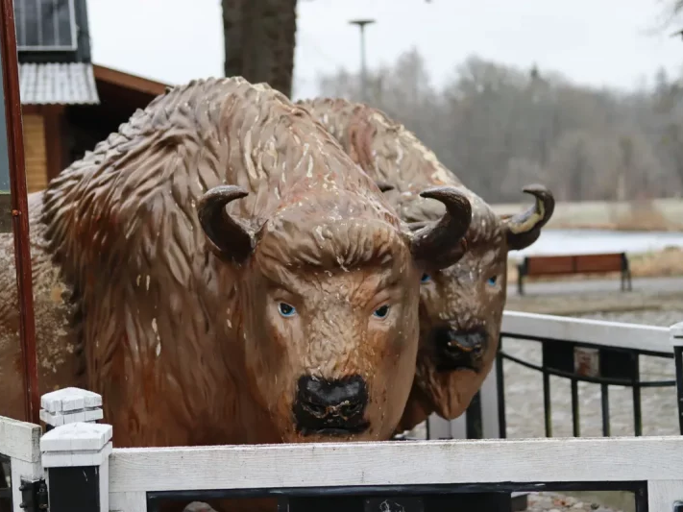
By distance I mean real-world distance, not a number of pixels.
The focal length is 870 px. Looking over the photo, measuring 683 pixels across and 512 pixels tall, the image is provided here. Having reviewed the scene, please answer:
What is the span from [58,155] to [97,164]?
713cm

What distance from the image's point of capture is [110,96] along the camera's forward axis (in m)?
12.1

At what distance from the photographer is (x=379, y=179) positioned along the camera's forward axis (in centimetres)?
547

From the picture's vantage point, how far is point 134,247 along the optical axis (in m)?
4.14

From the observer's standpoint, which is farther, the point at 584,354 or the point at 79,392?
the point at 584,354

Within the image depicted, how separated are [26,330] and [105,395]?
1340 mm

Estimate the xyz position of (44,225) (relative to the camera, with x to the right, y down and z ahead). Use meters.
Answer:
(-1.66, -0.17, 4.84)

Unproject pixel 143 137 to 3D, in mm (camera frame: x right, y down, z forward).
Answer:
(-1019, -608, 4461)

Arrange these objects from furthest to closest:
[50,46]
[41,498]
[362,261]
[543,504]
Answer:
[50,46] > [543,504] > [362,261] > [41,498]

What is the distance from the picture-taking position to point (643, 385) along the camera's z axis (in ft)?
16.7

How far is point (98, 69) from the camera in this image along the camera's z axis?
37.0 feet

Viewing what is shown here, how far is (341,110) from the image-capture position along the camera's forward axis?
590 cm

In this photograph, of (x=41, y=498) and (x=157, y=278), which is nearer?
(x=41, y=498)

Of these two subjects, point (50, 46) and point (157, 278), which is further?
point (50, 46)

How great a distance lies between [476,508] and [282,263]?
4.76 ft

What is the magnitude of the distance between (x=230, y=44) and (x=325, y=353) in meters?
6.54

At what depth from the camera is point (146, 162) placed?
4.32 meters

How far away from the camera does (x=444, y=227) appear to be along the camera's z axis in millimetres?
3931

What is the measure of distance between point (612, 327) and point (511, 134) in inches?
1302

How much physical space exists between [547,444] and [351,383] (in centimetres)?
107

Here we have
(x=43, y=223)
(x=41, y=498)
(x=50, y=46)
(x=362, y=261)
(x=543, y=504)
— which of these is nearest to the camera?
(x=41, y=498)

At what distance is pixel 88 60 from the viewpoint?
1273 cm

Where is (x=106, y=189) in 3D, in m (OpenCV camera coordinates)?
(-1.19, -0.33, 4.36)
